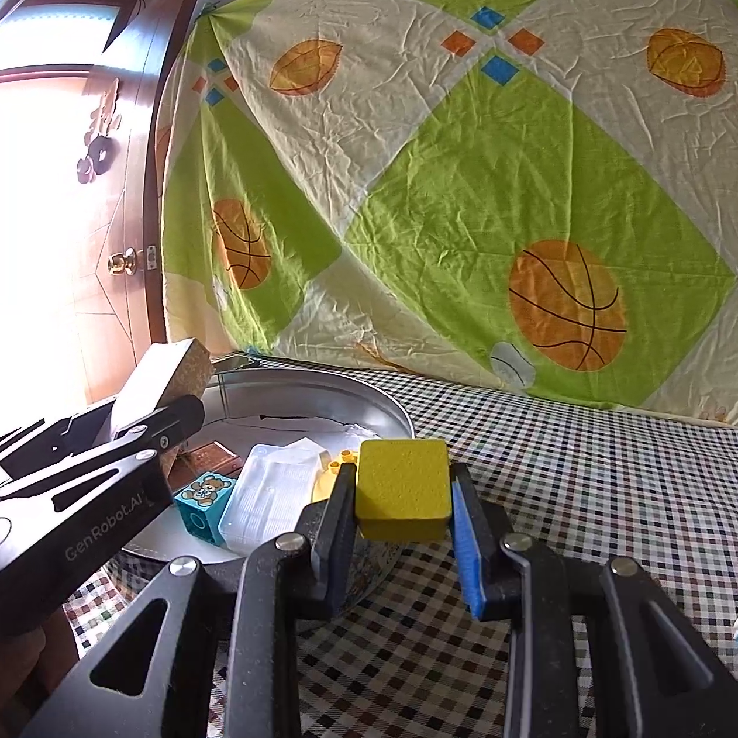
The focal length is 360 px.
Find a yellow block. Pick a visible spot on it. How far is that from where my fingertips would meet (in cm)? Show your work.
Where the fingertips would meet: at (403, 479), depth: about 12.9 cm
Yellow block: at (403, 488), depth: about 10.4 cm
Ahead = object depth - fingertip depth = 10.4 - 12.9 = -2.5 cm
Right of the fingertips: about 0.0 cm
Down from the fingertips: about -0.4 cm
Straight-line distance = sqrt(ahead^2 + right^2 + down^2) = sqrt((-2.5)^2 + 0.0^2 + (-0.4)^2) = 2.5 cm
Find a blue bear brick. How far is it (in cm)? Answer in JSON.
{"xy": [202, 502], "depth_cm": 19.6}
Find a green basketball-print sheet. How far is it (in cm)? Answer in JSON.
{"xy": [576, 190], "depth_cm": 33.5}
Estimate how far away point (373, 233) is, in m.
0.456
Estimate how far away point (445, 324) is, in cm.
47.6
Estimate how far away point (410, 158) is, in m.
0.393
